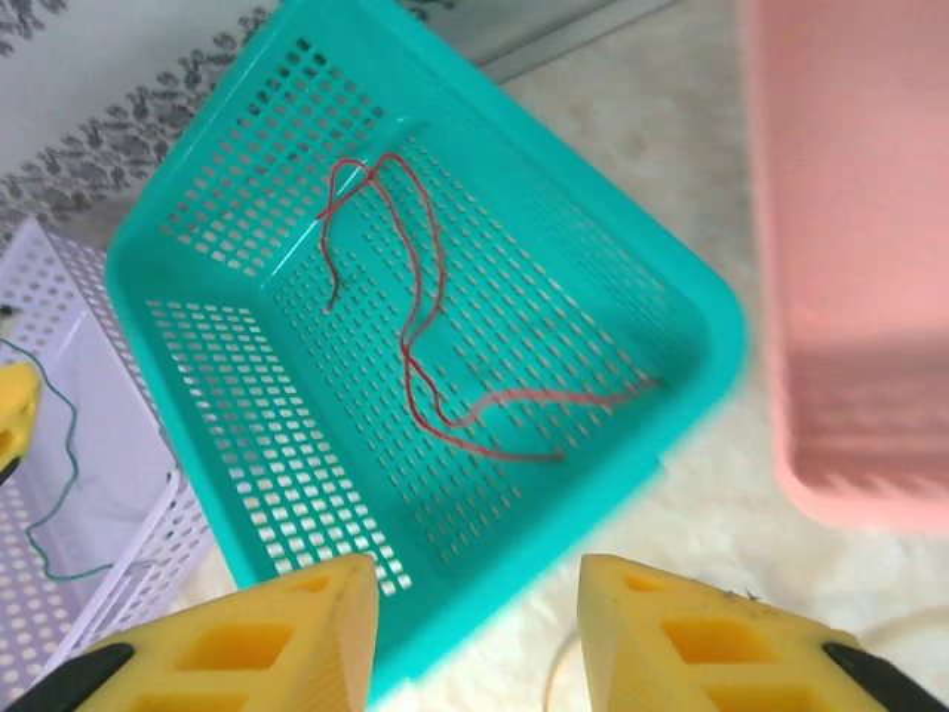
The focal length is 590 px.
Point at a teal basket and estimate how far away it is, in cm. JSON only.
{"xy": [571, 295], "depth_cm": 34.4}
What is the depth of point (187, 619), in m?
0.07
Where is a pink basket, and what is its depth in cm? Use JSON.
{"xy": [848, 77], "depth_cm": 29.4}
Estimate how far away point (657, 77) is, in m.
0.35
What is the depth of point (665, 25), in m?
0.35
